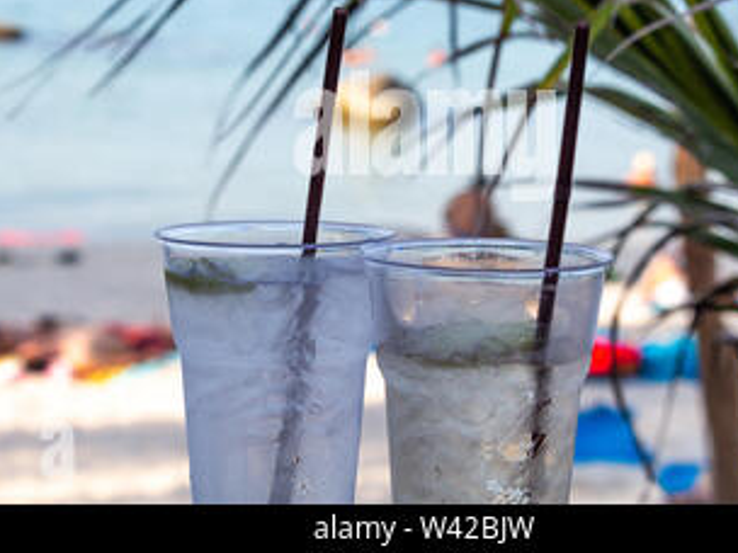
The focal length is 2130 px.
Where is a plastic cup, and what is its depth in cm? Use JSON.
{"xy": [270, 357], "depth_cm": 83.2}
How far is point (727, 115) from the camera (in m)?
0.984
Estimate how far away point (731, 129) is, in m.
0.987
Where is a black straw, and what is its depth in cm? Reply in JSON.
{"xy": [554, 251], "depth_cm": 82.1}
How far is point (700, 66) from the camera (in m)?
0.977
